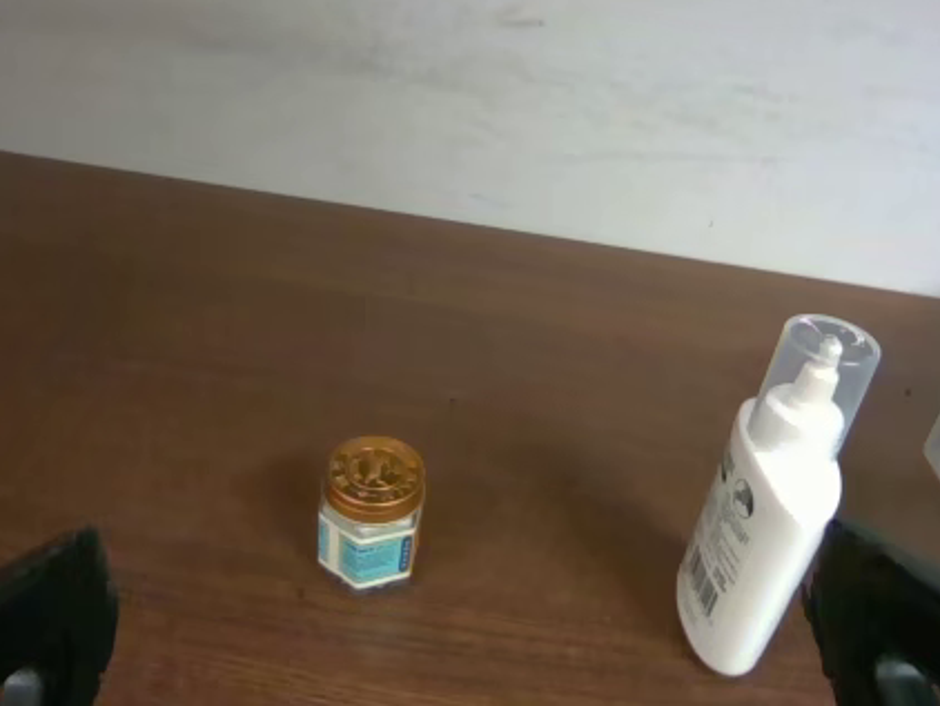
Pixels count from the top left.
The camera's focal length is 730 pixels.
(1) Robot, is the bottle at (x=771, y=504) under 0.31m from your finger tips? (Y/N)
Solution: Y
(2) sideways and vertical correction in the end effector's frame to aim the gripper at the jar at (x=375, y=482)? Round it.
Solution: It's 0.04m to the left and 0.11m down.
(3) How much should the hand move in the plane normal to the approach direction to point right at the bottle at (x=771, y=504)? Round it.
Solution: Go 0.10m to the right and 0.09m down.
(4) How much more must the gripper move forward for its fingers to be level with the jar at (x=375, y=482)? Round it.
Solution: That'd be 0.15m.
